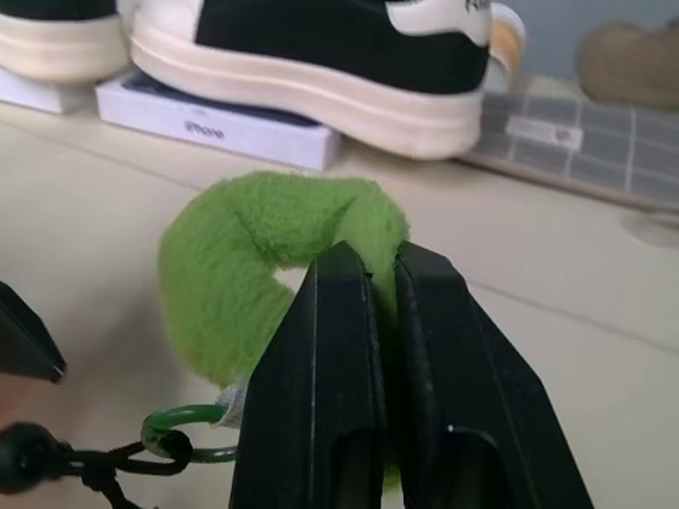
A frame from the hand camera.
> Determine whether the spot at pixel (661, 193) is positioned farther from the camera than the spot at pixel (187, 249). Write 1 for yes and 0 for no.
1
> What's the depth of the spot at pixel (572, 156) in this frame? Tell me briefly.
38.6 centimeters from the camera.
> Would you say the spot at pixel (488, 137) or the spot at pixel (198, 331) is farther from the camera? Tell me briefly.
Probably the spot at pixel (488, 137).
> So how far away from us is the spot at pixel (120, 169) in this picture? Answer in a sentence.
That's 34.7 centimeters.
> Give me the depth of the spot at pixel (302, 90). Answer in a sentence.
The spot at pixel (302, 90) sits about 35.3 centimeters away.
